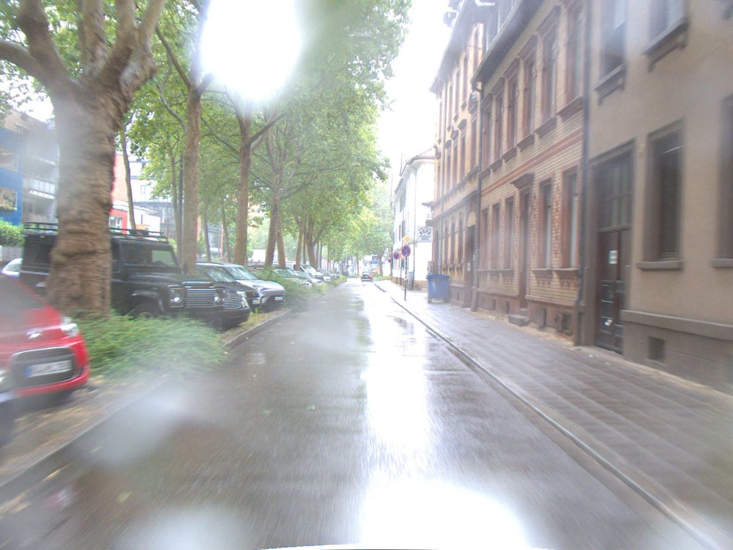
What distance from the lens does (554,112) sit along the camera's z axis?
57.3ft

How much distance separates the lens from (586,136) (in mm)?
14676

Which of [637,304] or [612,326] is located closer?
[637,304]

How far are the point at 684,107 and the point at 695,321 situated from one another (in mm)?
2920

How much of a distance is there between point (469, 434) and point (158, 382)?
4.04 metres

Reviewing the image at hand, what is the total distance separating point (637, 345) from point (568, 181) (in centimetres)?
542

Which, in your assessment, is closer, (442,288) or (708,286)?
(708,286)

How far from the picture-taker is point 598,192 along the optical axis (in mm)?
14477

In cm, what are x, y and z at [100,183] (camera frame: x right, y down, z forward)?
(-405, -133, 1132)

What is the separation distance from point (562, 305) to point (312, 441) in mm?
10833

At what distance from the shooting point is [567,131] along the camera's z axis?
53.9 feet

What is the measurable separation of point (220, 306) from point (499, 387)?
6.43m

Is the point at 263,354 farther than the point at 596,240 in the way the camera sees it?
No

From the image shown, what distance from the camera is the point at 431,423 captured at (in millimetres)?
7840

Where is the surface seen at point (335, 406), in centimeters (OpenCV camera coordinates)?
(-36, 146, 861)

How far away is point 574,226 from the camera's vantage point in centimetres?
1640

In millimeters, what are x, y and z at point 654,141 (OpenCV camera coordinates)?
(4517, -1991, 11519)

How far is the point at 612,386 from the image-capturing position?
9884 mm

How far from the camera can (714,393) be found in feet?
29.8

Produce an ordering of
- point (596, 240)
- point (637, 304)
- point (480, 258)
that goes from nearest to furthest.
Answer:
point (637, 304)
point (596, 240)
point (480, 258)

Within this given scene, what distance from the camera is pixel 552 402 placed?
874cm

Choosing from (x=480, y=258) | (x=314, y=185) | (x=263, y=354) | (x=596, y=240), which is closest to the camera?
(x=263, y=354)

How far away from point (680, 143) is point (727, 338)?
324 cm
